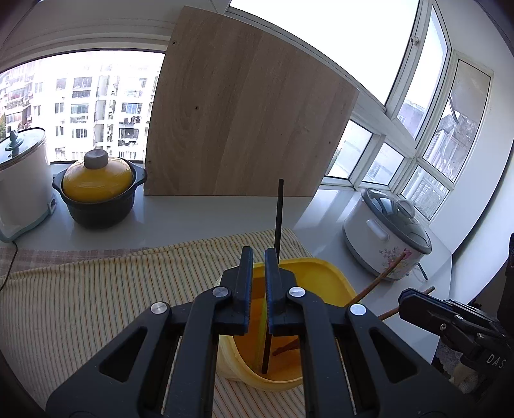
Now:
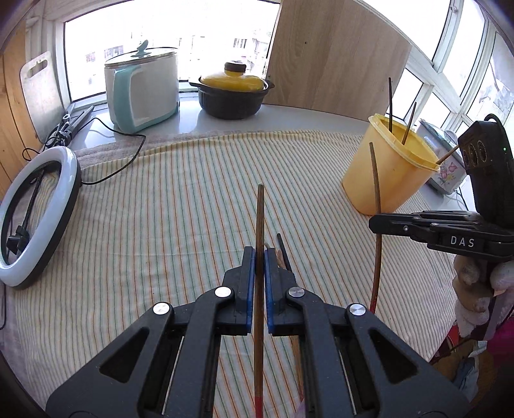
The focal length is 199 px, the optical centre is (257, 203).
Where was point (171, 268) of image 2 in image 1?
out of view
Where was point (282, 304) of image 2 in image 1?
on the gripper
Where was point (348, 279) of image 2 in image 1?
out of view
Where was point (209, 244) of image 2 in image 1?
out of view
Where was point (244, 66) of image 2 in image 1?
[105, 155]
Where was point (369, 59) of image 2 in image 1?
[296, 119]
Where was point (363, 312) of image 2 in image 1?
on the gripper
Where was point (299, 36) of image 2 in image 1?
[188, 102]
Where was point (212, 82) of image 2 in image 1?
[70, 185]
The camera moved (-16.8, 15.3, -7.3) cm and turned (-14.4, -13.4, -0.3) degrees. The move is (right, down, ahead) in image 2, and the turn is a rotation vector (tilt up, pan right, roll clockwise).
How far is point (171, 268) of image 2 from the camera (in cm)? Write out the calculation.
Match in image 1: out of view, so can't triangulate
Depth ≈ 19.2 cm
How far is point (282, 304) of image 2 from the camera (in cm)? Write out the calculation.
Match in image 1: it moves with the camera, so can't triangulate
Depth ≈ 7.5 cm
